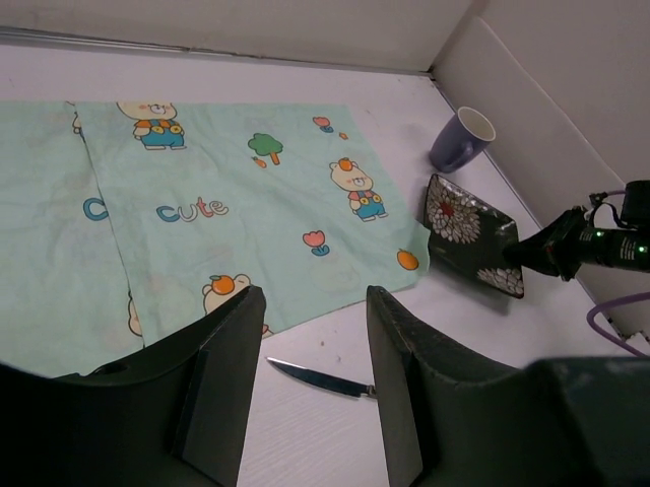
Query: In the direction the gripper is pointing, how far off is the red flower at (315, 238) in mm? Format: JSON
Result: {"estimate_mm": 267}
